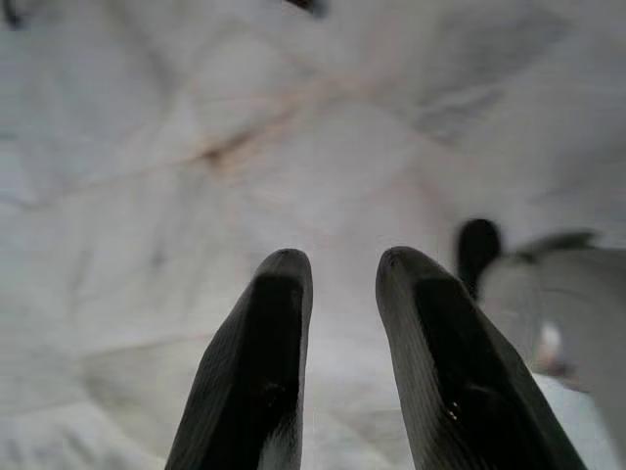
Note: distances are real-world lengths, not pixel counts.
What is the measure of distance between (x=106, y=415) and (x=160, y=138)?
0.562 metres

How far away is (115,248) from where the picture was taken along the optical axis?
786 mm

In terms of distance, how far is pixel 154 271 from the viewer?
771 millimetres

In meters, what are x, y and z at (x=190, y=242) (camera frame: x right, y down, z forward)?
(-0.237, 0.015, 0.752)

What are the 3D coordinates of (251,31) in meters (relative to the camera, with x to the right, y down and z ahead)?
(-0.120, -0.377, 0.743)

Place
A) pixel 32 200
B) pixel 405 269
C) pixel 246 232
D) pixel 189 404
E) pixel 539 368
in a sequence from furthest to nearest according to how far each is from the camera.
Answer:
pixel 32 200, pixel 246 232, pixel 539 368, pixel 405 269, pixel 189 404

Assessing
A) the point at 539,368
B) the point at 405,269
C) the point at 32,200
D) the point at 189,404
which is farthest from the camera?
the point at 32,200

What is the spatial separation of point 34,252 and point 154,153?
0.335 metres

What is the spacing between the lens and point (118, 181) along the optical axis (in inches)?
30.74

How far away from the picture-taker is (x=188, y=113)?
0.756 m

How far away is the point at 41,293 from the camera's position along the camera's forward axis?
0.821 meters

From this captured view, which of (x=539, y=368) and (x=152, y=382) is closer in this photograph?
(x=539, y=368)

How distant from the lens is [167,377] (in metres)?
0.771

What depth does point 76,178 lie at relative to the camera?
798mm

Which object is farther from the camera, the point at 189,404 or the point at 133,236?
the point at 133,236

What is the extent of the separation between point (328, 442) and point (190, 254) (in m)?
0.412

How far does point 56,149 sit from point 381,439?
824mm

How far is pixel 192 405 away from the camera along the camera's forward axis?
2.39 inches

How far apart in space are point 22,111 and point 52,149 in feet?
0.364

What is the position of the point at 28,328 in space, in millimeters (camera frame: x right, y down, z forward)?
(-599, 196, 830)

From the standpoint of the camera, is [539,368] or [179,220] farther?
[179,220]

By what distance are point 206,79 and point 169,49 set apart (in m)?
0.102

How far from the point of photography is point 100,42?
79.5 cm
